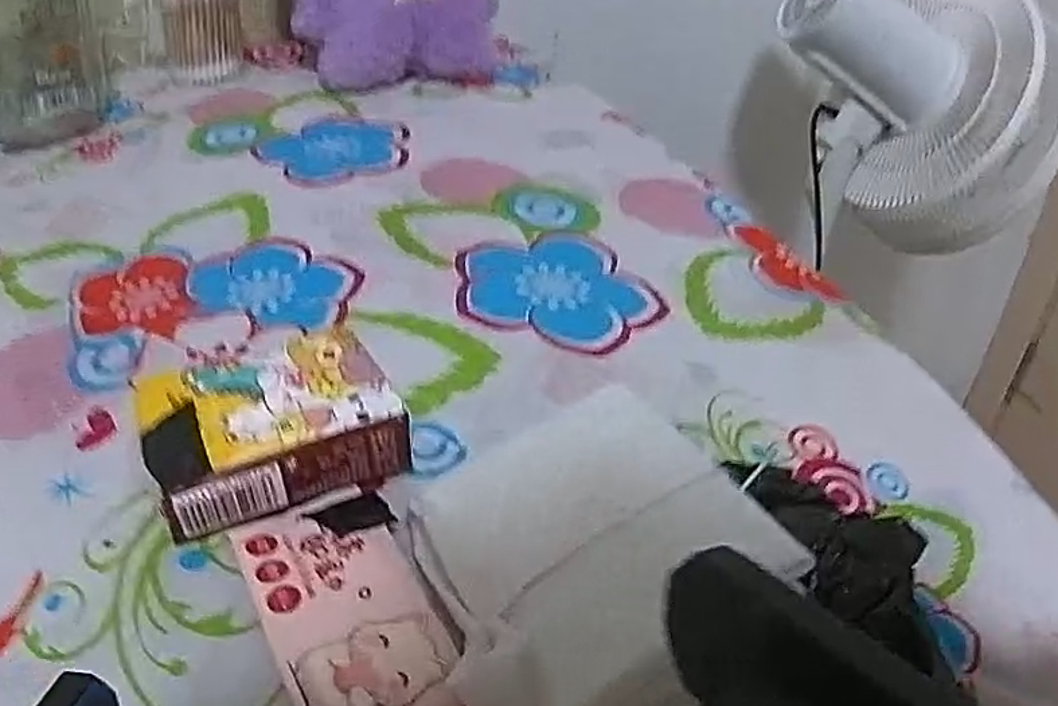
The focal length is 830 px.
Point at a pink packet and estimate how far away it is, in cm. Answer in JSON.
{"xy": [367, 658], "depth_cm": 18.6}
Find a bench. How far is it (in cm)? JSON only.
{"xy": [555, 147], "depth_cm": 41.7}
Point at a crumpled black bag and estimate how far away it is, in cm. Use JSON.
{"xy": [865, 564], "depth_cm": 16.6}
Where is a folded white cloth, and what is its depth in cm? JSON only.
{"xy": [596, 577], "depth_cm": 17.5}
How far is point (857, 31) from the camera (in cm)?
53.5
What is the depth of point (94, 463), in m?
0.248
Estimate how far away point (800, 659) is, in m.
0.074
